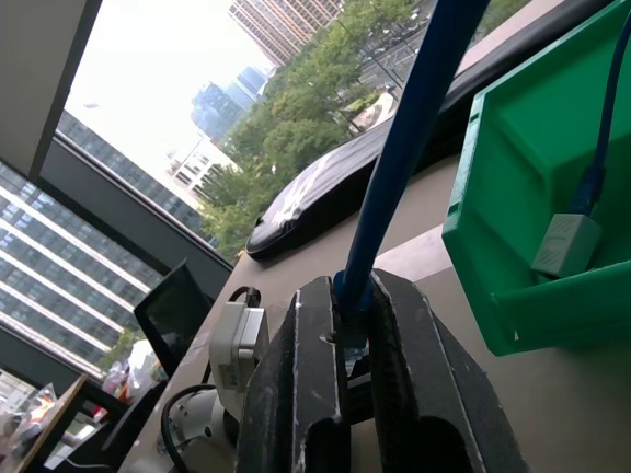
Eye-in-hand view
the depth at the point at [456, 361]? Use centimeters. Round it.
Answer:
about 7 centimeters
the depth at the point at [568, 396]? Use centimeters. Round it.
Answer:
about 19 centimeters
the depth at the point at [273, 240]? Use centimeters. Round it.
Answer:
about 67 centimeters
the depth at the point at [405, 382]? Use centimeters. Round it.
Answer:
about 6 centimeters
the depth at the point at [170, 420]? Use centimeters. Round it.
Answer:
about 31 centimeters
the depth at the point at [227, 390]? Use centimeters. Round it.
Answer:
about 27 centimeters
